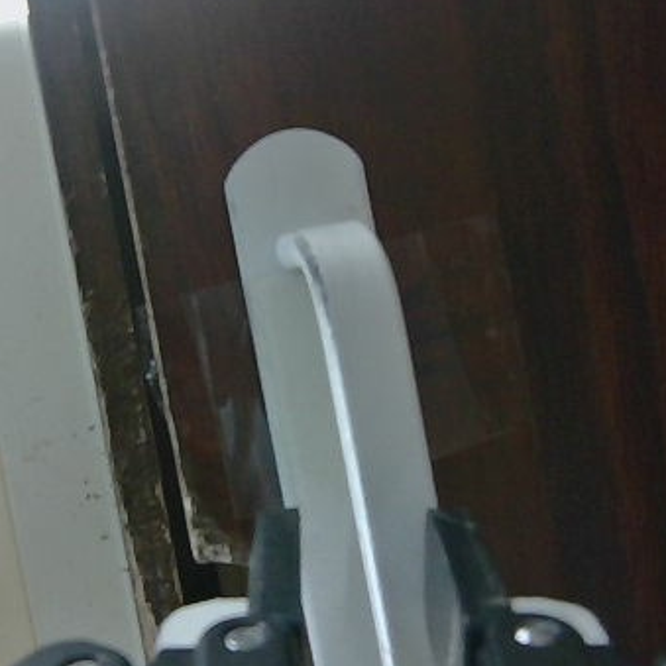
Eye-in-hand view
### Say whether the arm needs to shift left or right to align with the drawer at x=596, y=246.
Right

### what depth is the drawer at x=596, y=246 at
0.262 m

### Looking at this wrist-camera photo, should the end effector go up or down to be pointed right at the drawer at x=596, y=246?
Up

